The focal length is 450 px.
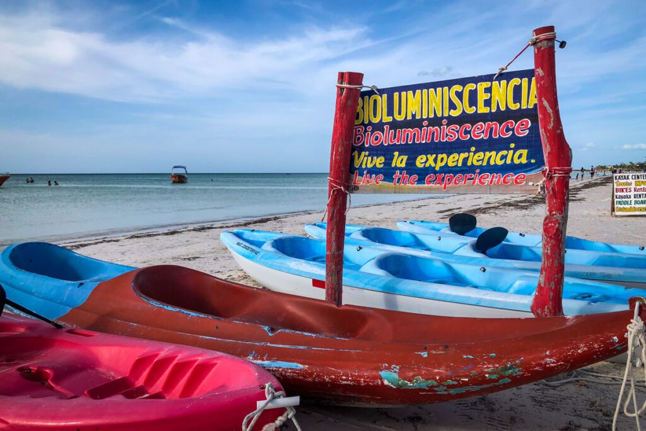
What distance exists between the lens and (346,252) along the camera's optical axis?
717cm

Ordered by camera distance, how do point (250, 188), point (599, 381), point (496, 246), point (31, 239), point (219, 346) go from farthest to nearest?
point (250, 188) > point (31, 239) > point (496, 246) > point (599, 381) > point (219, 346)

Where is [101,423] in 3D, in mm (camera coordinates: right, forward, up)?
(-1077, 2188, -1008)

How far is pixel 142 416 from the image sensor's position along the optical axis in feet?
7.16

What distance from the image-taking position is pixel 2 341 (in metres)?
3.42

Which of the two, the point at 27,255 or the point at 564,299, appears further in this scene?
the point at 27,255

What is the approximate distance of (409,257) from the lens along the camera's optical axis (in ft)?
20.3

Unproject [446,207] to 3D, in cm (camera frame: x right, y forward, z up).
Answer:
(596, 2167, 36)

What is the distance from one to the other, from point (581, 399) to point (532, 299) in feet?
2.88

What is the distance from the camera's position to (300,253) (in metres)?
7.50

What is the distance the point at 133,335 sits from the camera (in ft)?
11.7

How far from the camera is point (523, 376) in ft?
8.16

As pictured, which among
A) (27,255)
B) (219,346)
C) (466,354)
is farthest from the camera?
(27,255)

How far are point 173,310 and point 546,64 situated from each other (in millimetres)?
3488

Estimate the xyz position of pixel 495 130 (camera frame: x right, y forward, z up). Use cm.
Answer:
(149, 389, 73)

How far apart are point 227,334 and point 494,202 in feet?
72.4

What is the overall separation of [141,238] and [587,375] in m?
11.9

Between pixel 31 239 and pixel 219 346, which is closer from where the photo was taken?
pixel 219 346

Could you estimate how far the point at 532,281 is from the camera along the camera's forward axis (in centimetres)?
508

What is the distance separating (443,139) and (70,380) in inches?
139

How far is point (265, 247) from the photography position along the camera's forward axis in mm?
6973

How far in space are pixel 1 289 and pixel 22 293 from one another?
156cm
